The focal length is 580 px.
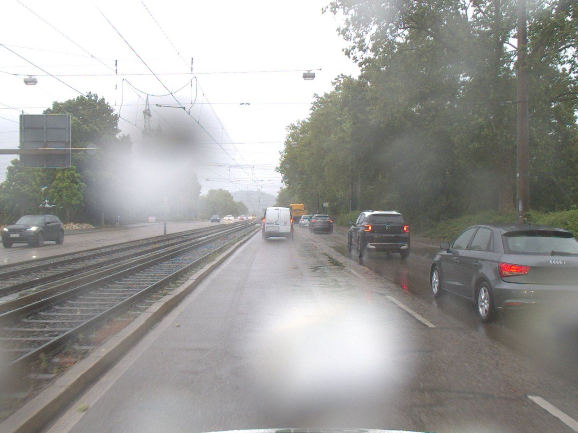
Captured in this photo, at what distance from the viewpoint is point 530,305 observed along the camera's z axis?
24.7 ft

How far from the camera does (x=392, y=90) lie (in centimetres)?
2580

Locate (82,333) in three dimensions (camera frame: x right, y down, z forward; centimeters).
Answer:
(-275, 148, 780)

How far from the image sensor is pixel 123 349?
20.2 feet

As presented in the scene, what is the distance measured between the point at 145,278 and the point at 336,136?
4723 cm

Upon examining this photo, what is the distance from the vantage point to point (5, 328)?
8626mm

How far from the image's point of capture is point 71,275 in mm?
16069

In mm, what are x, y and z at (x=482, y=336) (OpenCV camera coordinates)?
(2433, 1441, 7346)

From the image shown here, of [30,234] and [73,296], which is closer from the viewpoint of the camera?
[73,296]

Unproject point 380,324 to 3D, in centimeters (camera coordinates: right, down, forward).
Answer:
(122, 137, 775)

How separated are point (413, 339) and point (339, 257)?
12548mm

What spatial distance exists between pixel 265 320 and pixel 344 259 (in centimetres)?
1104

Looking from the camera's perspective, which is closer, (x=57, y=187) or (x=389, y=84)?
(x=389, y=84)

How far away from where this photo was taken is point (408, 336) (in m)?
7.16

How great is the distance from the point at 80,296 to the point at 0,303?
187 centimetres

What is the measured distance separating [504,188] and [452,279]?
57.2 ft

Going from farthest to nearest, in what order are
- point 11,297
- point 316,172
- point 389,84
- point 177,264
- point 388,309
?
1. point 316,172
2. point 389,84
3. point 177,264
4. point 11,297
5. point 388,309

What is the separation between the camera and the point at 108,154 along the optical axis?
71460 millimetres

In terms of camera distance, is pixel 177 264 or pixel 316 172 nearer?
pixel 177 264

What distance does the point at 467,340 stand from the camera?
7.09 m

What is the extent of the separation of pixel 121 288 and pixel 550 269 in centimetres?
928

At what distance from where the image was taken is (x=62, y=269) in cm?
1803

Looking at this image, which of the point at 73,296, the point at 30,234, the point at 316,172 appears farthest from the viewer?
the point at 316,172
